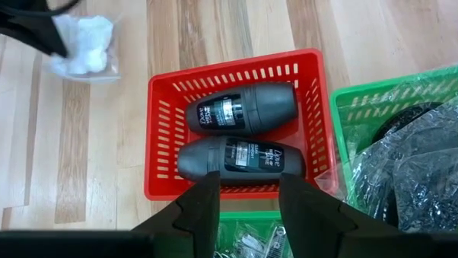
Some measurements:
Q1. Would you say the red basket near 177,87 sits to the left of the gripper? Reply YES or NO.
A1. YES

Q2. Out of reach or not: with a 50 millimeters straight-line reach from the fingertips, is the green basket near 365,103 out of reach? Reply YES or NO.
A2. YES

